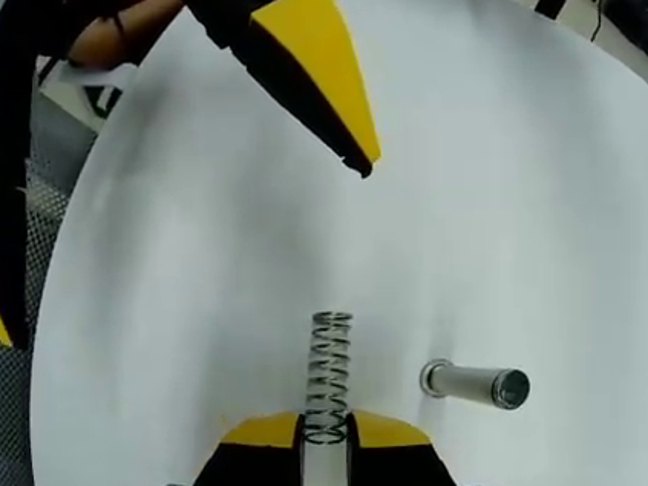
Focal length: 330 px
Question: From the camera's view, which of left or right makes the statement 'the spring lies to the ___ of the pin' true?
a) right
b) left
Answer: b

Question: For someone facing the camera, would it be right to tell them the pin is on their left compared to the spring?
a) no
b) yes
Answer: b

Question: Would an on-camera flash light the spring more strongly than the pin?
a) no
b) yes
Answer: a

